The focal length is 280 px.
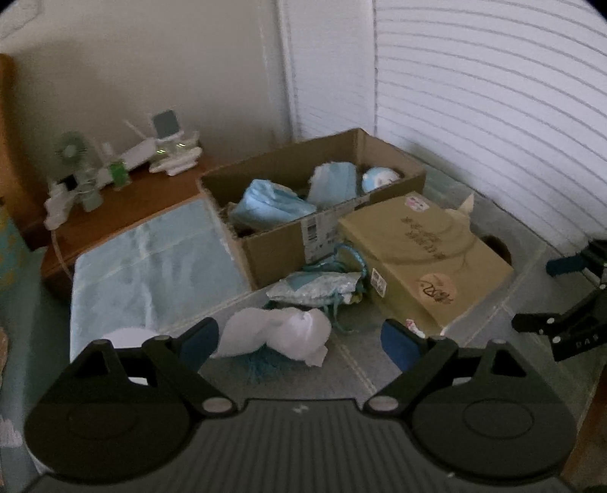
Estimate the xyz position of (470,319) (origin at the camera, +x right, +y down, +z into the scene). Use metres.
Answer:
(0.121, 0.047, 0.175)

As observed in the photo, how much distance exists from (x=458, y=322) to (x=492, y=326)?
0.280 feet

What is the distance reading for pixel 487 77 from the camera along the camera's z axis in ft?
0.86

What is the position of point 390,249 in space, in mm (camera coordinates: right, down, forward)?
(66, -3, 206)

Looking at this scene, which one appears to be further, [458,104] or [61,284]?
[61,284]

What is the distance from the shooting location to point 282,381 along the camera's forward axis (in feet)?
0.66

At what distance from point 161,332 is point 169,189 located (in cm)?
40.9

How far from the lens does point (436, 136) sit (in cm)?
40.1

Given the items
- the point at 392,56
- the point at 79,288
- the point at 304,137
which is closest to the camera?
the point at 79,288

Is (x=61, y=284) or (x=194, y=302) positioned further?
(x=61, y=284)

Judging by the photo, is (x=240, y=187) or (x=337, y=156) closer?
(x=240, y=187)

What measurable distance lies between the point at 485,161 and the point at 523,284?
0.663 ft

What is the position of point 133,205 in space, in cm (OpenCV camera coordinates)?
(-36.4, -10.4, 52.8)

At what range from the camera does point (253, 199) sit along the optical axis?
0.25 m

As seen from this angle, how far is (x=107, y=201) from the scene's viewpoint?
0.56 meters

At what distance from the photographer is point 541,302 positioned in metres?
0.21

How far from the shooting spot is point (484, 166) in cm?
34.2

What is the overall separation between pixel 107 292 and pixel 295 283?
0.767ft

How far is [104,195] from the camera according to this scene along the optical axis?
58.7 centimetres

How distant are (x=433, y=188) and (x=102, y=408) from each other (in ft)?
1.34

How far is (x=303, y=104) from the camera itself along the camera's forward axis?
2.633 ft

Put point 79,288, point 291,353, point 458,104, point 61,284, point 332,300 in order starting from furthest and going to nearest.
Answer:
point 61,284
point 458,104
point 79,288
point 332,300
point 291,353

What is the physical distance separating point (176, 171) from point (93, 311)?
1.426ft
